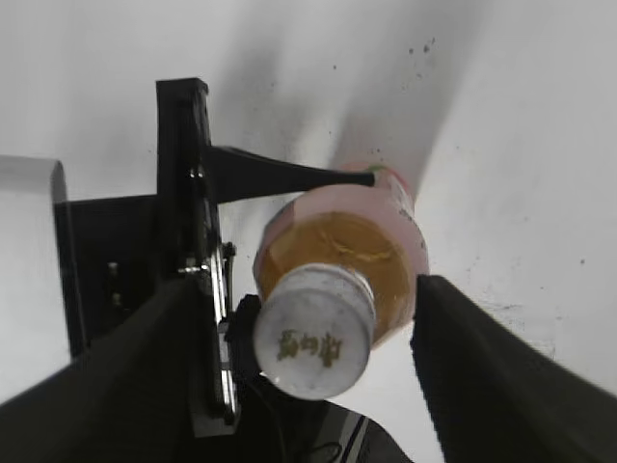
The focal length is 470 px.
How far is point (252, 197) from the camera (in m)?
0.208
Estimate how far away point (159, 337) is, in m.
0.094
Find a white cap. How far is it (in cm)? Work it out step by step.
Position in the image: (315, 320)
Endpoints: (299, 396), (329, 264)
Apparent span = √((329 − 299)² + (396 − 264)²) = 135 px
Actual span ≈ 3.4 cm
Depth = focal length × actual span ÷ apparent span = 470 × 3.4 ÷ 135 = 11.8 cm
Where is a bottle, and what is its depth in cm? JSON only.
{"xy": [341, 258], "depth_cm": 15.3}
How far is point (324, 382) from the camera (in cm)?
11.7
